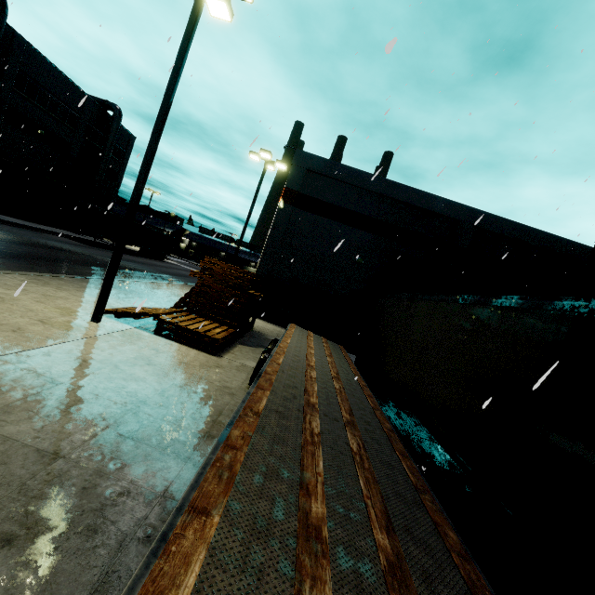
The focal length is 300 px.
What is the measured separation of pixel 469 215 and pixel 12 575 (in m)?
21.7

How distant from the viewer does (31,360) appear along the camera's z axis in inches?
206

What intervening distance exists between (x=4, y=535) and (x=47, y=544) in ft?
1.15

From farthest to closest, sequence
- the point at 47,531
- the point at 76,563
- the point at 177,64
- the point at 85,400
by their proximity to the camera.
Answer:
the point at 177,64
the point at 85,400
the point at 47,531
the point at 76,563

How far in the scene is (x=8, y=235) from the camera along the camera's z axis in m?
19.2

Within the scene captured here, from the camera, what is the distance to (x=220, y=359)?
8781 millimetres

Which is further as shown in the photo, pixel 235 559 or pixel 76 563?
pixel 76 563

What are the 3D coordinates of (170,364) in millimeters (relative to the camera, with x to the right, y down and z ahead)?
(-3039, 1614, 7125)

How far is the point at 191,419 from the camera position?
513 cm

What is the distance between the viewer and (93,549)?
103 inches

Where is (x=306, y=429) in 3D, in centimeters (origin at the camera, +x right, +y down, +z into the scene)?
(9, 137, 310)

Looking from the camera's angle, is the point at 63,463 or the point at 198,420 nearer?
the point at 63,463

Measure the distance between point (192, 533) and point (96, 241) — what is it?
4134cm

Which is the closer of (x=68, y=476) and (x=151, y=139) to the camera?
(x=68, y=476)

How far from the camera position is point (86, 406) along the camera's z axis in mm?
4504

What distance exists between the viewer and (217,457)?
6.78 feet

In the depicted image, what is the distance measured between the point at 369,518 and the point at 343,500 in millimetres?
208

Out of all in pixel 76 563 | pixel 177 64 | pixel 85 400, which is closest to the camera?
pixel 76 563

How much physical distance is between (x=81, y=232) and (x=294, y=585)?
46.8 m

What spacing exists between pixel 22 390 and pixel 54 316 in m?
3.97

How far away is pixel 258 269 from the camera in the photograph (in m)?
19.0

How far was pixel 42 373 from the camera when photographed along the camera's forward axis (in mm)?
4965

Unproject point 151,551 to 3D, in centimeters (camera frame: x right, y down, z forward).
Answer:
(-65, 112, 131)
